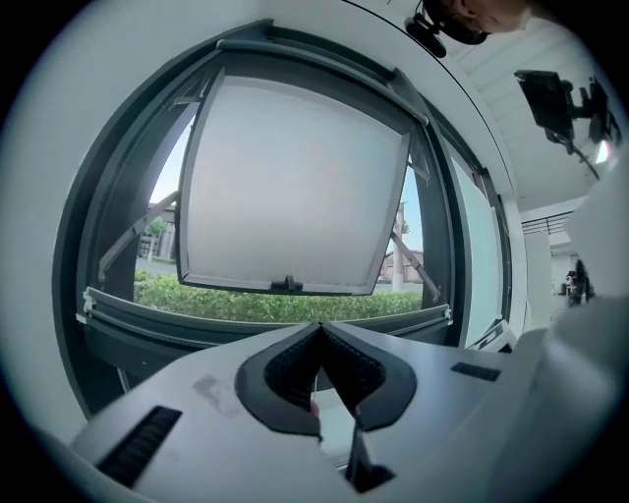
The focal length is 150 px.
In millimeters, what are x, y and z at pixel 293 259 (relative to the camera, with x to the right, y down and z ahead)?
(-89, 32, 536)

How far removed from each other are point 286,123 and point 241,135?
153mm

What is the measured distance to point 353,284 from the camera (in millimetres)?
645

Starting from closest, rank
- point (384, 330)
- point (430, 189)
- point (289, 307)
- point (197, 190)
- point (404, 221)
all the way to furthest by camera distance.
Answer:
point (384, 330) < point (197, 190) < point (430, 189) < point (404, 221) < point (289, 307)

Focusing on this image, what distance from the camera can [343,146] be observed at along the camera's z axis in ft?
1.569

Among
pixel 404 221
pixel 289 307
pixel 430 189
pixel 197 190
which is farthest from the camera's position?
pixel 289 307

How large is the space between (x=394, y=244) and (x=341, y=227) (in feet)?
0.812

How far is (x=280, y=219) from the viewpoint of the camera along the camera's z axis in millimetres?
486

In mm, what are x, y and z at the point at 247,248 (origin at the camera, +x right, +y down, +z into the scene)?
(-239, -10, 474)

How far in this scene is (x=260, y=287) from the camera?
50.6 centimetres

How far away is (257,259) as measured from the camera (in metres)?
0.495

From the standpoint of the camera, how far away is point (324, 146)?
0.461 meters

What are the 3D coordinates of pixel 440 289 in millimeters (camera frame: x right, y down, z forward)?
(371, 116, 366)

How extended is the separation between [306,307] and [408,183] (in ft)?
3.740

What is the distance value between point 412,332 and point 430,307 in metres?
0.210

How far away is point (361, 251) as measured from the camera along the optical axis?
0.618 m

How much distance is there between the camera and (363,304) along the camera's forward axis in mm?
1518

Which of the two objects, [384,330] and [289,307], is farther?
[289,307]

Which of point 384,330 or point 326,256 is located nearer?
point 384,330

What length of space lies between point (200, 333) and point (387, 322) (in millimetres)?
303

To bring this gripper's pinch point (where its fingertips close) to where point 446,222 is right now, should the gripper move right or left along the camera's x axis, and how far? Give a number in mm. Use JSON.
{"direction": "right", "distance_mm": 386}

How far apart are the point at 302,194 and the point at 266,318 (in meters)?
1.020

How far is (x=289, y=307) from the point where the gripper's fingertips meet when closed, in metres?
1.102

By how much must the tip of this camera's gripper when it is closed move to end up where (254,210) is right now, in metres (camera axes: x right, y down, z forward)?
(-0.215, -0.185, 0.341)

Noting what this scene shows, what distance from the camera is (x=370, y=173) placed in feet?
1.762

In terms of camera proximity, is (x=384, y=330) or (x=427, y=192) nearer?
(x=384, y=330)

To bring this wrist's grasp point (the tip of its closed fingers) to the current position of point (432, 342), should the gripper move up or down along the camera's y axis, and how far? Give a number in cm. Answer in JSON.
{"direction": "down", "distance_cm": 19.1}
